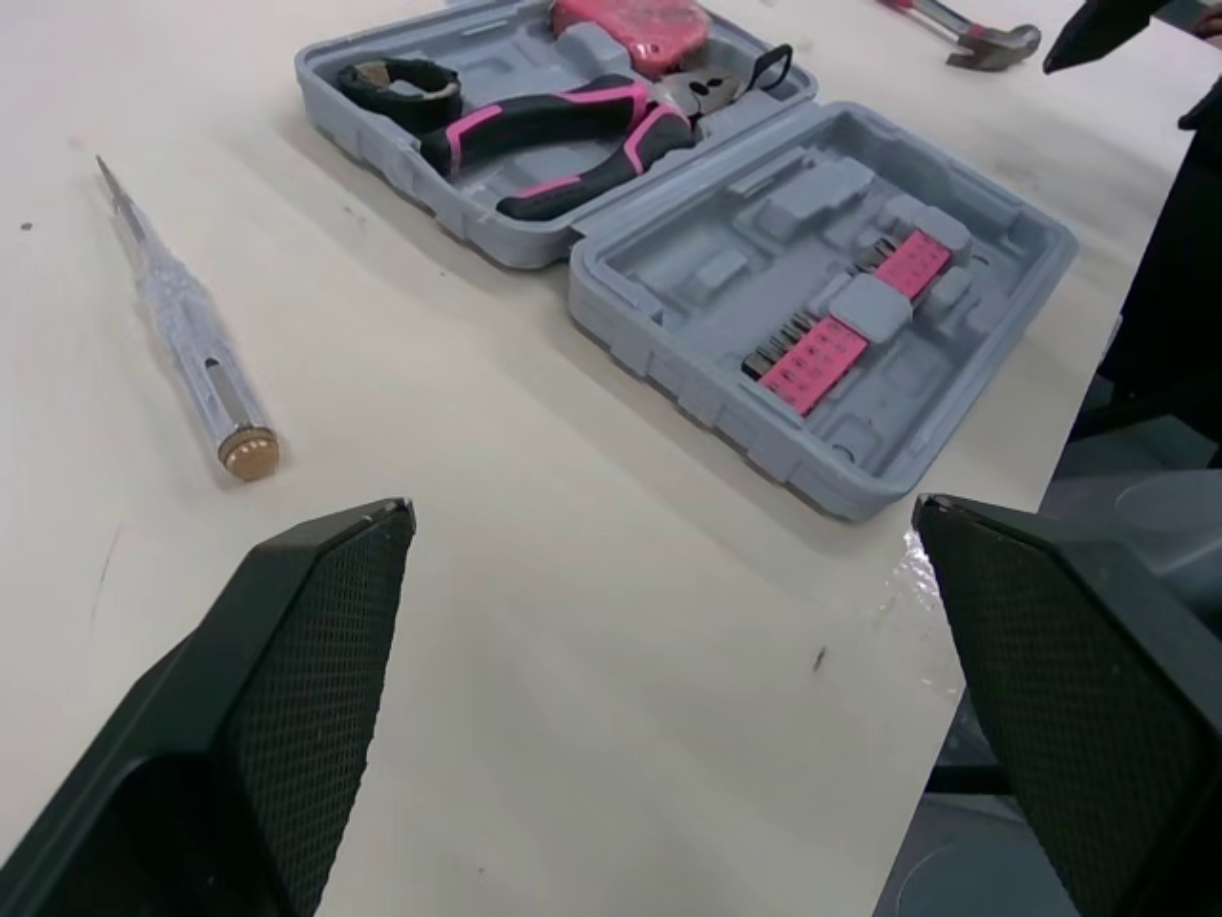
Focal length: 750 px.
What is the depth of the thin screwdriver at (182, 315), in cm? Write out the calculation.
True size ~ 1.5 cm
Endpoints: (157, 327), (211, 302)
Apparent size = sqrt((211 - 157)**2 + (327 - 302)**2) = 60 px
Distance = focal length * true size / apparent size = 750 * 1.5 / 60 = 18.8 cm
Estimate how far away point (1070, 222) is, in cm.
35.6
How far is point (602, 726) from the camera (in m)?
0.161
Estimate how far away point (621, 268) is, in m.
0.230
